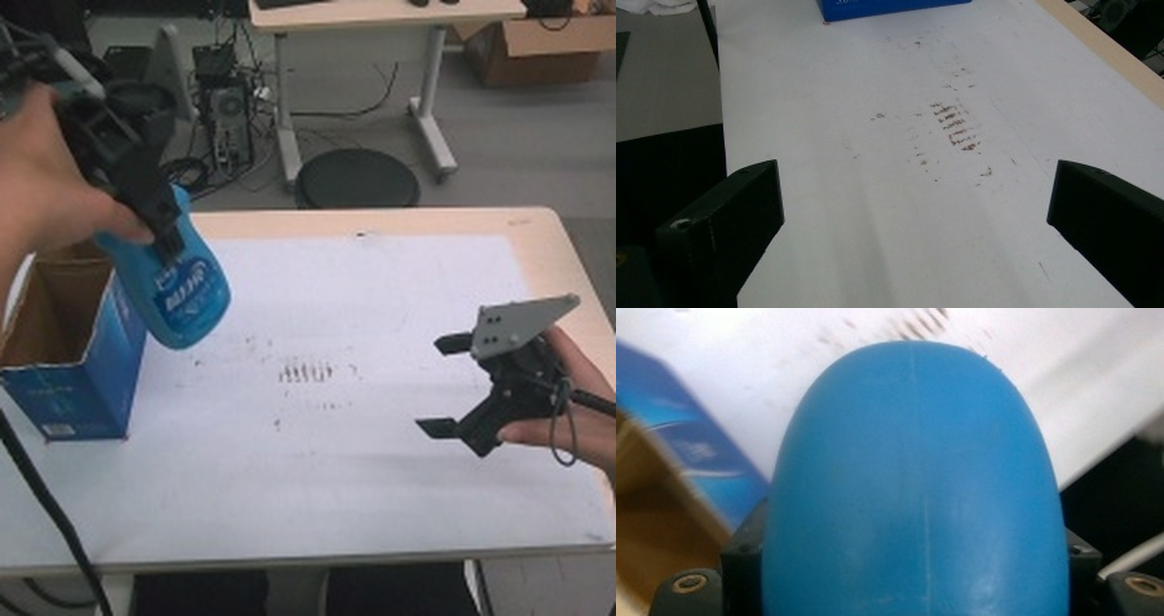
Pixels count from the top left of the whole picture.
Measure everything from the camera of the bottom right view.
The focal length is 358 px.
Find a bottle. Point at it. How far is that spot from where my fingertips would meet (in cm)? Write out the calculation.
Where the fingertips would meet: at (886, 528), depth ≈ 11.4 cm
Bottle: at (916, 512), depth ≈ 6.5 cm
Ahead = object depth - fingertip depth = 6.5 - 11.4 = -4.9 cm
Right of the fingertips ≈ 0.2 cm
Down from the fingertips ≈ -0.6 cm
Total distance = sqrt(ahead^2 + right^2 + down^2) = sqrt((-4.9)^2 + 0.2^2 + (-0.6)^2) = 4.9 cm
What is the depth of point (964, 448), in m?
0.069
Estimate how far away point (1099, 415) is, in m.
0.394
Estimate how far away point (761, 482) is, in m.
0.380
